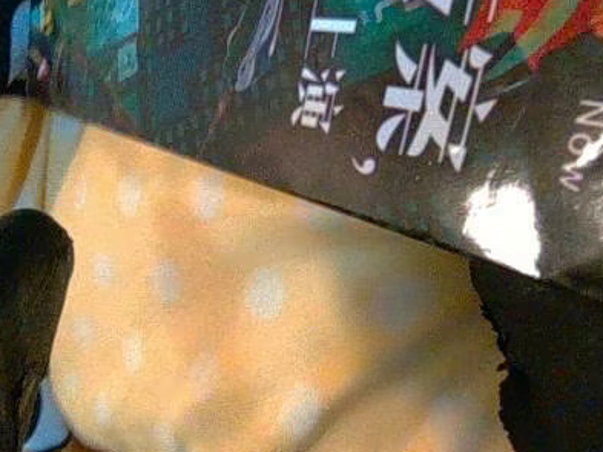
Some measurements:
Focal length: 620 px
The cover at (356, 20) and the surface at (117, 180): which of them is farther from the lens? The surface at (117, 180).
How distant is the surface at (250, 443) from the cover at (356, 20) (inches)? Around 3.3in.
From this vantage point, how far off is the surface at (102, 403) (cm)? Around 16.6cm.
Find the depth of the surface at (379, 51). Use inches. Around 3.5in.
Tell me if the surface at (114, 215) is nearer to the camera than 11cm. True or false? False.
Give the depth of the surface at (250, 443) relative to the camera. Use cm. Around 12.6cm.
